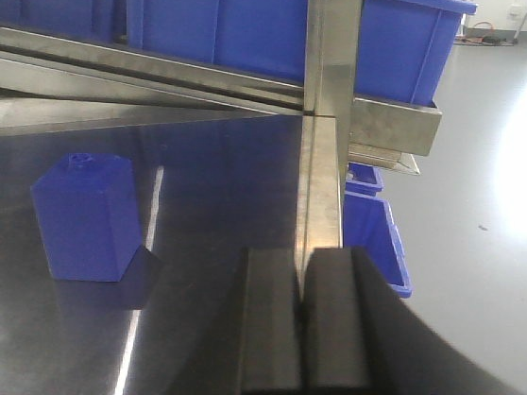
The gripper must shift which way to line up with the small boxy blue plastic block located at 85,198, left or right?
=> Left.
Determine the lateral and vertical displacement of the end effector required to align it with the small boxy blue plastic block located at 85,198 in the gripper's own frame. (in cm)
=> Left: 13.1 cm, then down: 5.9 cm.
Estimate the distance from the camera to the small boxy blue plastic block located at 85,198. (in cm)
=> 28.9 cm.
